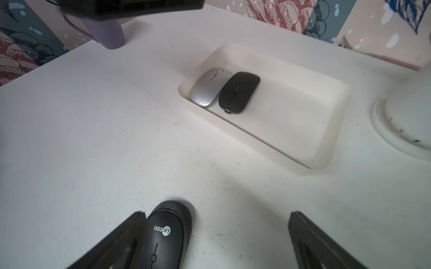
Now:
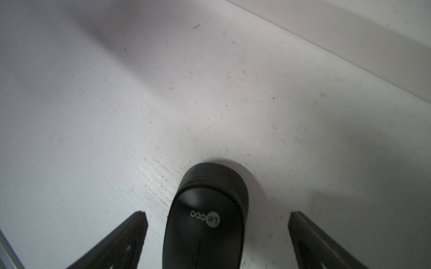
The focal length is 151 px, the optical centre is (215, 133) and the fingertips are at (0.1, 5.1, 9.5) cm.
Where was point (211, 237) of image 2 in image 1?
[164, 242]
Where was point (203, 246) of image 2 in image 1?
[158, 247]
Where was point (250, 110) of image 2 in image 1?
[199, 170]
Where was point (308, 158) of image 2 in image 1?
[229, 199]
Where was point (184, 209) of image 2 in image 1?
[151, 225]
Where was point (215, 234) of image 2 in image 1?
[166, 240]
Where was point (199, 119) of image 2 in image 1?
[169, 175]
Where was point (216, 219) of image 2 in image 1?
[168, 230]
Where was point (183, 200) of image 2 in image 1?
[151, 219]
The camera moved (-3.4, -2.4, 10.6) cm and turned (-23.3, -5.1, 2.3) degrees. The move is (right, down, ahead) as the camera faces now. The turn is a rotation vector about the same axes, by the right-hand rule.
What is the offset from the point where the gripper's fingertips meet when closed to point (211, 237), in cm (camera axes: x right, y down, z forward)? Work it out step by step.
Match in image 1: (164, 242)
Lens distortion: small
Without the rotation = (164, 242) rotated by (23.3, 5.1, -2.3) degrees = (188, 166)
Parallax in y = 166 - 237 = -71 px
Pixels from centre = 166 - 133 = 33 px
Depth = (focal length * move down - pixels from centre * move ahead) / parallax = (151 * (-2.4) - 33 * 10.6) / (-71) = (-362.4 - 349.8) / (-71) = -712.2 / (-71) = 10.0 cm
Right of the camera ≈ -0.2 cm
Down from the camera ≈ 6.5 cm
From the fingertips = (right, down, depth) - fingertips = (-0.2, 6.5, 10.0) - (0.1, 5.1, 9.5) = (-0.3, 1.4, 0.5) cm
If I closed now, would that point be between the fingertips? maybe
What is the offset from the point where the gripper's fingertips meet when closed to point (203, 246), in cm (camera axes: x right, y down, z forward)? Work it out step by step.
Match in image 1: (158, 247)
Lens distortion: small
Without the rotation = (158, 247) rotated by (23.3, 5.1, -2.3) degrees = (184, 170)
Parallax in y = 170 - 246 = -76 px
Pixels from centre = 170 - 133 = 37 px
Depth = (focal length * move down - pixels from centre * move ahead) / parallax = (151 * (-2.4) - 37 * 10.6) / (-76) = (-362.4 - 392.2) / (-76) = -754.6 / (-76) = 9.9 cm
Right of the camera ≈ -0.8 cm
Down from the camera ≈ 6.9 cm
From the fingertips = (right, down, depth) - fingertips = (-0.8, 6.9, 9.9) - (0.1, 5.1, 9.5) = (-0.9, 1.8, 0.4) cm
If I closed now, would that point be between the fingertips? no
